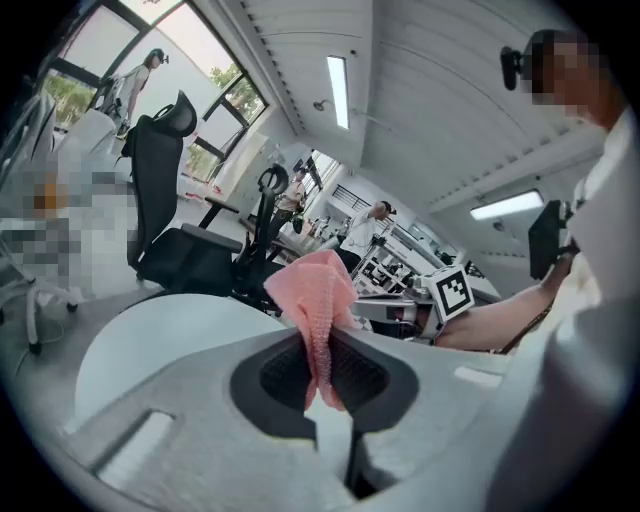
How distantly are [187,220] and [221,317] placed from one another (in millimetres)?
2230

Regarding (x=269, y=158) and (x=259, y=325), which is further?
(x=269, y=158)

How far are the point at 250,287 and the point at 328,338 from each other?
33.53 inches

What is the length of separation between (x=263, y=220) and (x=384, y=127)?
2.408m

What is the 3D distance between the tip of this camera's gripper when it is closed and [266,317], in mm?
352

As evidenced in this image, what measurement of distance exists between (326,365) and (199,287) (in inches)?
29.37

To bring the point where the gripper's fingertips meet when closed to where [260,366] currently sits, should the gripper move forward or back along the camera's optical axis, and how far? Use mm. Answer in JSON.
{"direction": "back", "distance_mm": 55}

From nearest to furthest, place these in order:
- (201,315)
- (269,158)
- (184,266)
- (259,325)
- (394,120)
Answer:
1. (201,315)
2. (259,325)
3. (184,266)
4. (394,120)
5. (269,158)

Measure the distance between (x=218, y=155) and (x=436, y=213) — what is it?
15.436 ft

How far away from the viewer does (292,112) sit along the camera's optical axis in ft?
8.845

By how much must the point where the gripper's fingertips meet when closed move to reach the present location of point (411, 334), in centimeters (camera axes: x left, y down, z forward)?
(-13.1, 7.3, 8.0)

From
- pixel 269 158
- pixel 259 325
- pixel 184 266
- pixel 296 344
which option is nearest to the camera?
pixel 296 344

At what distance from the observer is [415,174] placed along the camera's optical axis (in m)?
2.249

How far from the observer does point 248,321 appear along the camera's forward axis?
0.339 meters

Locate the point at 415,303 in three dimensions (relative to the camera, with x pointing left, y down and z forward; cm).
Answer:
(-13.7, 7.5, 18.8)

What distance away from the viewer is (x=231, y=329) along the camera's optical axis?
0.935 feet

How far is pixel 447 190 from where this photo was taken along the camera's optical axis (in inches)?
77.82

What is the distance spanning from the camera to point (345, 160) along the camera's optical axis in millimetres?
3331

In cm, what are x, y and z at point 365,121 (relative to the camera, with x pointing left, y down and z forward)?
(-70.5, -199.1, 184.0)

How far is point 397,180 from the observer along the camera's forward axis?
9.122 feet

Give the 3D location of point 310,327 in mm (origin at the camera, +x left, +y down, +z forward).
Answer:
(6, 50, 92)

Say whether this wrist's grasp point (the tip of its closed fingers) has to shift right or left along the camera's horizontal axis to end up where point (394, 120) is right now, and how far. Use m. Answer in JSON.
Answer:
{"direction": "right", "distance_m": 1.032}

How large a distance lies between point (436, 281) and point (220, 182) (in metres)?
3.521

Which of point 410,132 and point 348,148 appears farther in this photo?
point 348,148

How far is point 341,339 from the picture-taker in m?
0.084

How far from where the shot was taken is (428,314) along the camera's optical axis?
0.572 feet

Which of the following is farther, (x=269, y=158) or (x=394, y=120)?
(x=269, y=158)
